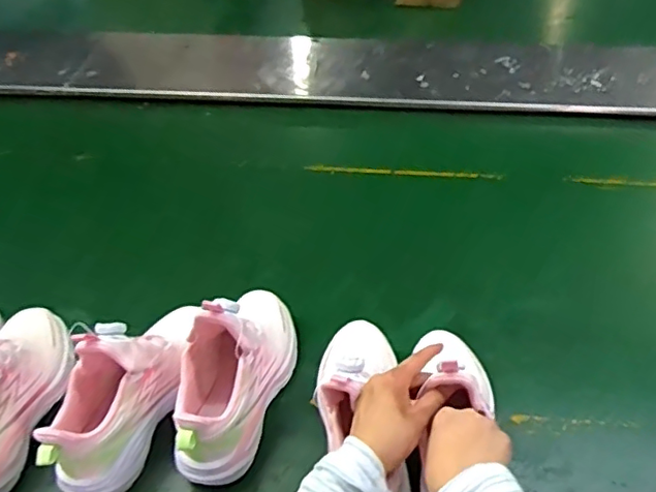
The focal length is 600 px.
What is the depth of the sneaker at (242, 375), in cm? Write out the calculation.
Edge pixels: (262, 289), (200, 485)
Real size parallel to the image plane ≈ 22.8 cm
Size in pixels = √((262 - 200)² + (485 - 289)²) = 206 px
Depth = focal length · real size / size in pixels = 600 · 22.8 / 206 = 66.4 cm
